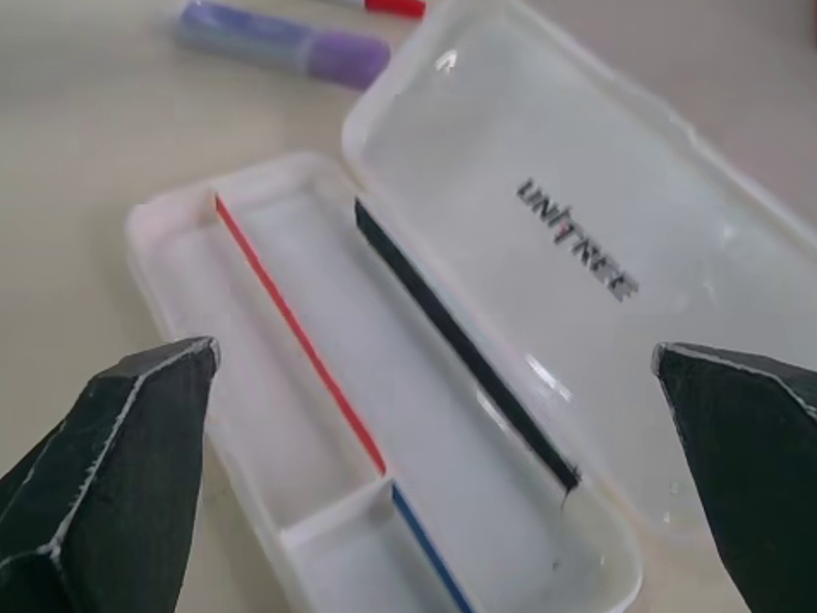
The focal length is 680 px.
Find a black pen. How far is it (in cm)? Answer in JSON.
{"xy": [460, 345], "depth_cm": 23.0}
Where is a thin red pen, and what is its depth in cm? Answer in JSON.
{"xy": [297, 328], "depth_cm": 23.0}
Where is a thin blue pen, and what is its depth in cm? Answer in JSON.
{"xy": [438, 565], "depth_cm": 18.8}
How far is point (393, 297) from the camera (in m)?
0.245
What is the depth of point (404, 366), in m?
0.230
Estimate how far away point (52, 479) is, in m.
0.063
